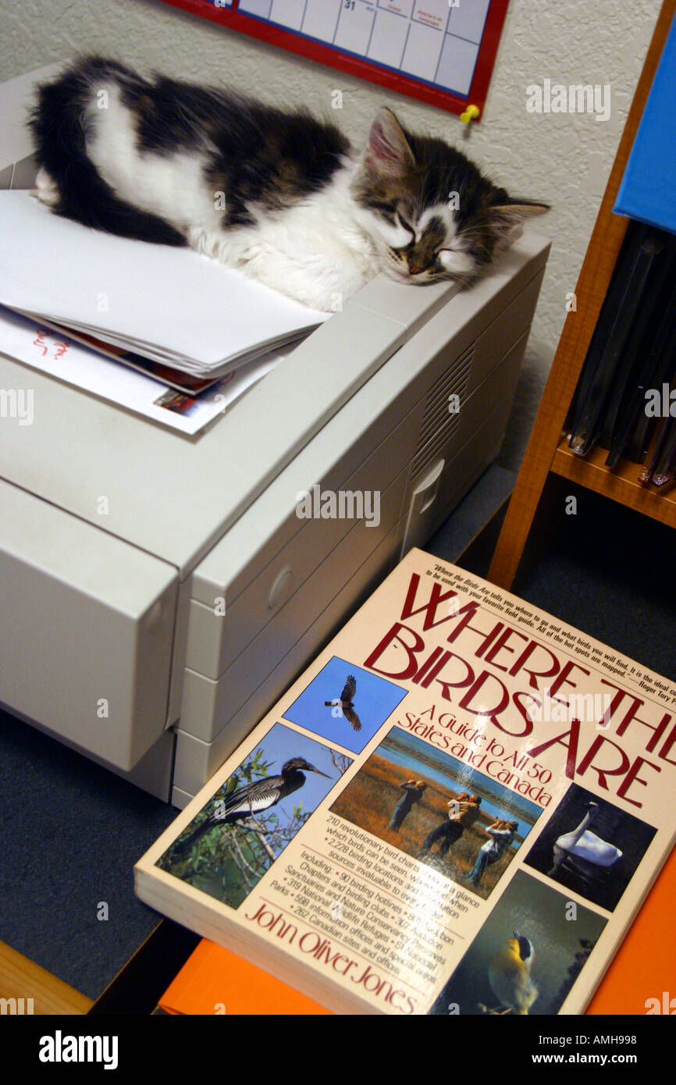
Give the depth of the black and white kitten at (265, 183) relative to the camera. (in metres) 0.827
